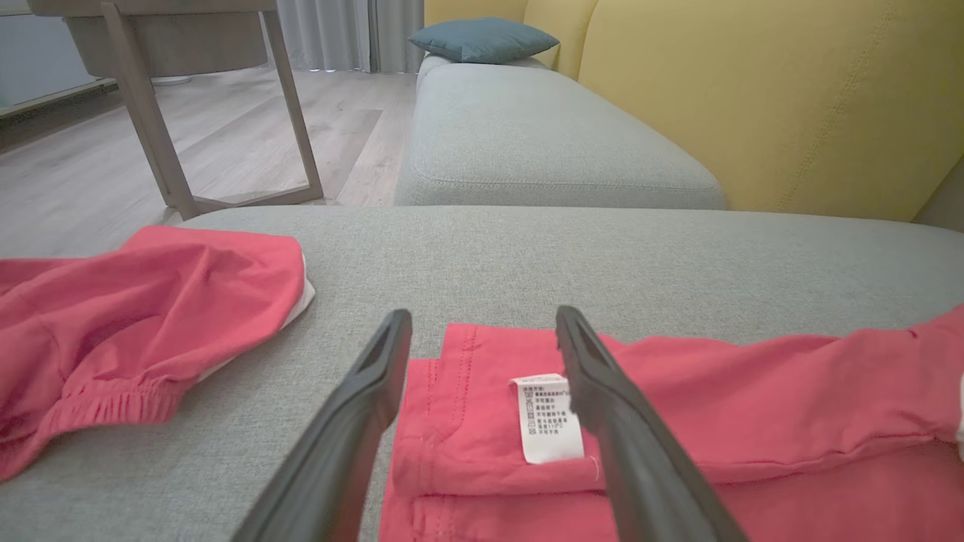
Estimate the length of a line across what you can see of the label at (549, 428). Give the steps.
Real size ≈ 3.6 cm
Edge pixels: (540, 375), (555, 461)
Apparent size = √((555 − 540)² + (461 − 375)²) = 87 px
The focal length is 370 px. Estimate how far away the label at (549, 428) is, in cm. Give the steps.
Depth = focal length × real size ÷ apparent size = 370 × 3.6 ÷ 87 = 15.3 cm
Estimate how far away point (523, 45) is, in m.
1.497
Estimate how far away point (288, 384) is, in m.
0.205
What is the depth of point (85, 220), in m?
1.032
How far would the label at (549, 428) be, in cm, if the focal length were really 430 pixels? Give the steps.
Depth = focal length × real size ÷ apparent size = 430 × 3.6 ÷ 87 = 17.8 cm
